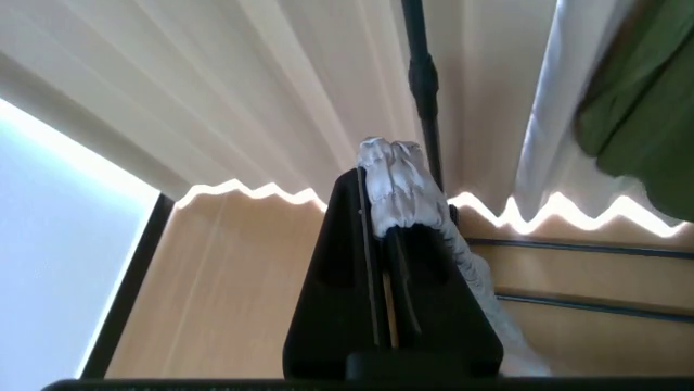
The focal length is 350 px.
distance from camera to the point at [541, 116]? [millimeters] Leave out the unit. 695
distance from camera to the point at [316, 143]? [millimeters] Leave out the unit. 1026
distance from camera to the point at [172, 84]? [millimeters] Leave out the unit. 889
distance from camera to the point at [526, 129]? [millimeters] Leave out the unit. 749
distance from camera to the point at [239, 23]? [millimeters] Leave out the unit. 677
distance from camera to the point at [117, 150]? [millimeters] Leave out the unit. 1238
